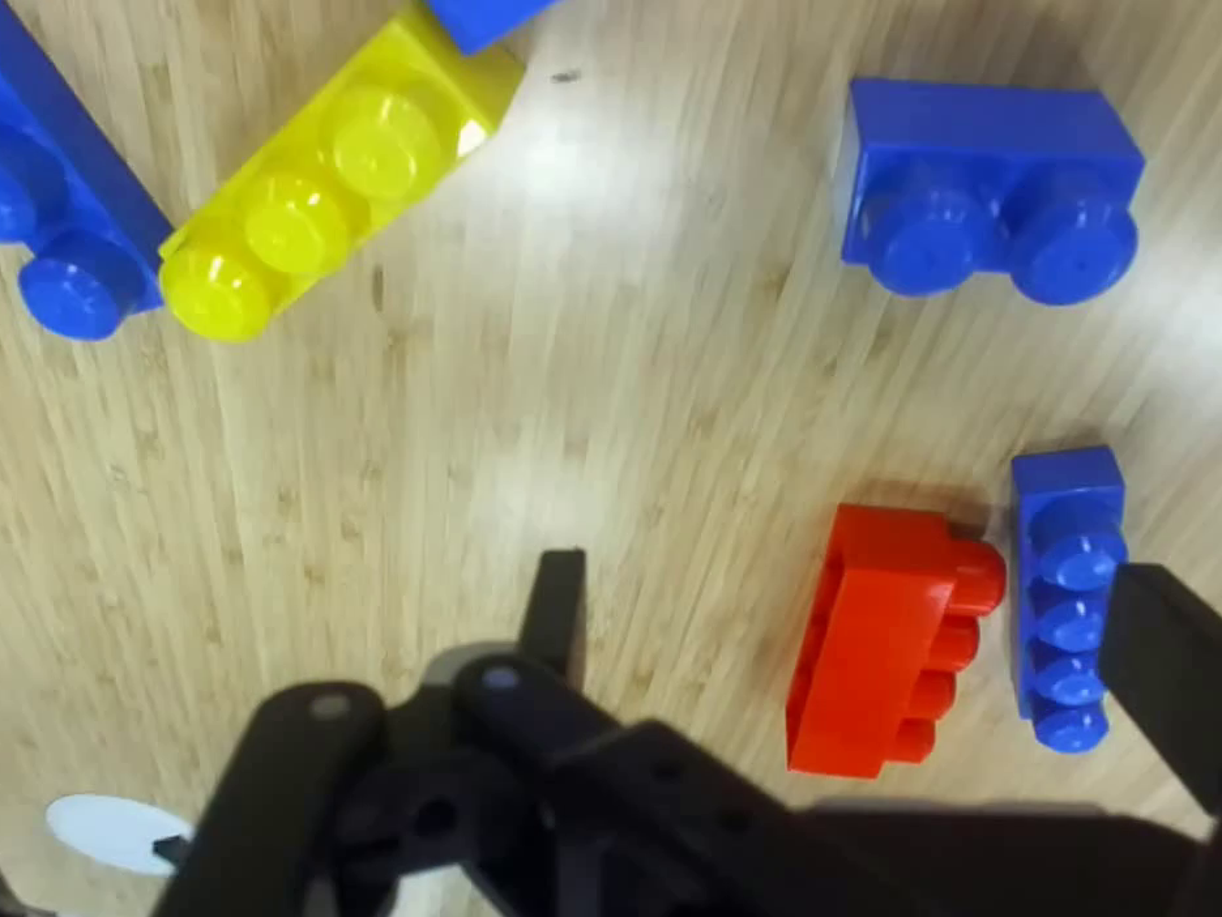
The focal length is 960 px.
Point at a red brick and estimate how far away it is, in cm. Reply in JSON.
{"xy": [883, 639], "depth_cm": 33.5}
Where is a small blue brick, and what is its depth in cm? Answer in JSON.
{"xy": [994, 132], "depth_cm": 21.6}
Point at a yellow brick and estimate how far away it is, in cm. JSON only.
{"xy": [340, 179], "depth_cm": 21.8}
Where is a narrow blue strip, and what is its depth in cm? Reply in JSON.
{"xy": [1067, 613], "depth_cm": 31.2}
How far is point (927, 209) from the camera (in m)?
0.204
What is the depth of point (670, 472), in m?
0.334
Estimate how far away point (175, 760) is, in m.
0.507
